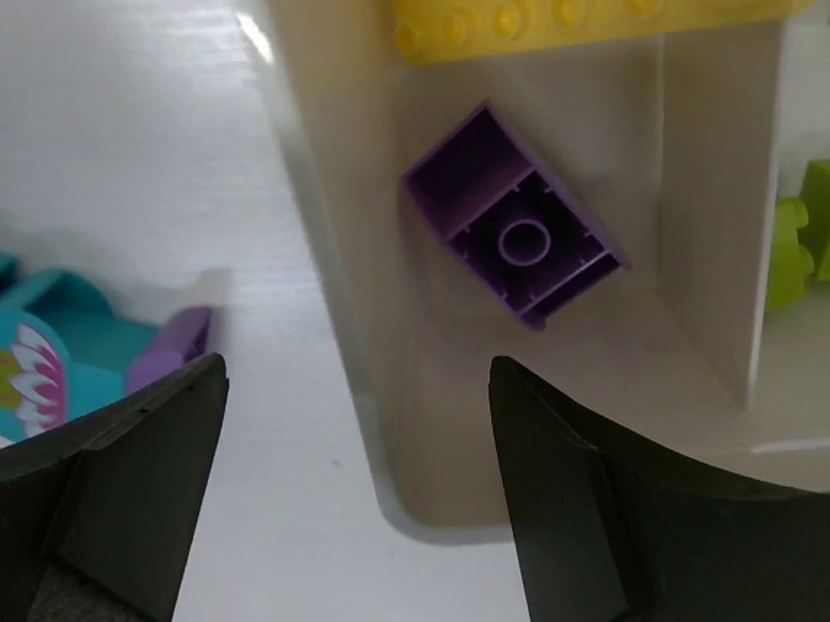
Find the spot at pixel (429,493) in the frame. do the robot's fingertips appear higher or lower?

Higher.

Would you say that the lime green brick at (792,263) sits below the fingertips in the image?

Nope.

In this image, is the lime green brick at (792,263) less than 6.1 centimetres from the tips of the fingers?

Nope.

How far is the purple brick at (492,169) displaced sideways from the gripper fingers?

Right by 3.8 centimetres.

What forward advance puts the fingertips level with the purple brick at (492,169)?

5.2 centimetres.

